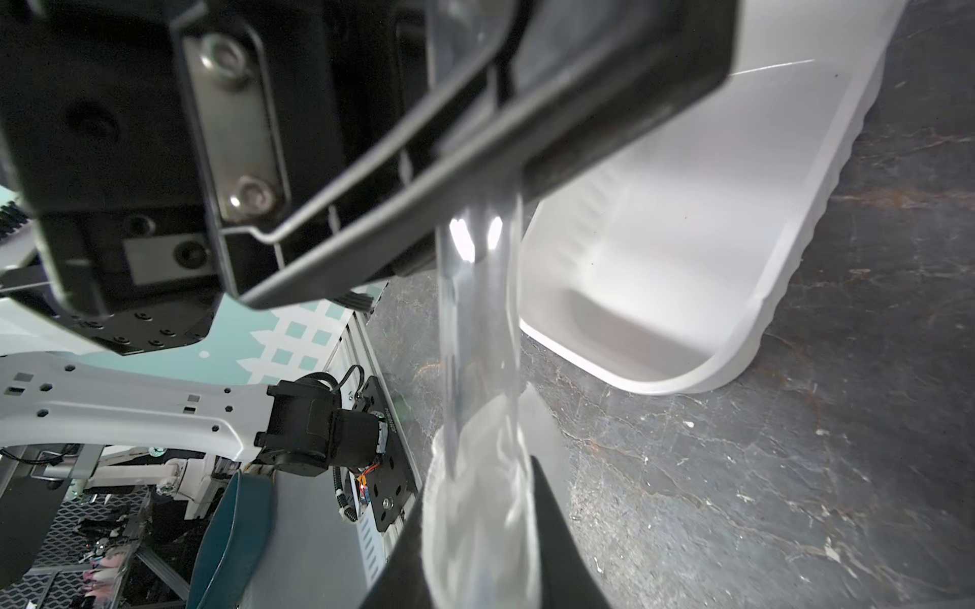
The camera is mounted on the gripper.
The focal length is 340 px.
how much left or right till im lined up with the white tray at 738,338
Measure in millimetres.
114 mm right.

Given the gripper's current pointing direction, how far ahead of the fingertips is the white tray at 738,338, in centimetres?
Around 6.6 cm forward.

